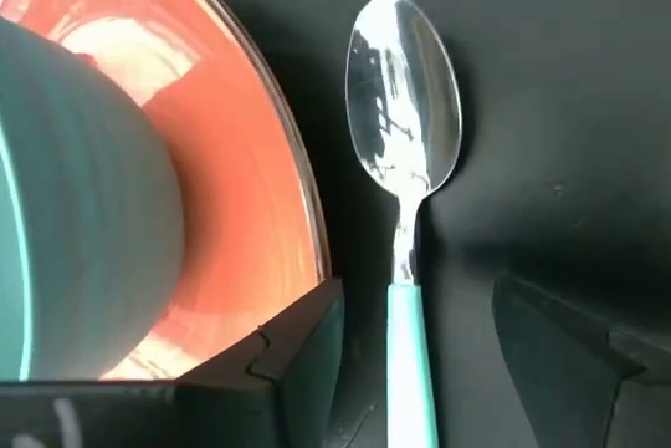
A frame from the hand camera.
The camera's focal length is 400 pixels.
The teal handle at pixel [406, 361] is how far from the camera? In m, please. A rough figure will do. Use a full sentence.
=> The image puts the teal handle at pixel [406, 361] at a depth of 0.12 meters.
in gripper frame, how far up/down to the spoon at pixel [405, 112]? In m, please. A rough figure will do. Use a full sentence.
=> The TCP, moving up or down in the tool frame to center on the spoon at pixel [405, 112], needs to go 0.05 meters up.
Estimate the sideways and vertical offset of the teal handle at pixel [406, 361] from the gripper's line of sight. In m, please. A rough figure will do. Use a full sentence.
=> Centering the claw on the teal handle at pixel [406, 361] means moving it 0.00 meters left and 0.02 meters down.
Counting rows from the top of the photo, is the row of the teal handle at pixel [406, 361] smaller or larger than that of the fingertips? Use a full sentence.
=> The row number is larger for the teal handle at pixel [406, 361].
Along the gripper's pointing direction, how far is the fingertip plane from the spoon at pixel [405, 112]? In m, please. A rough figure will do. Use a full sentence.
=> The approach depth from the fingertips to the spoon at pixel [405, 112] is about 0.02 meters.
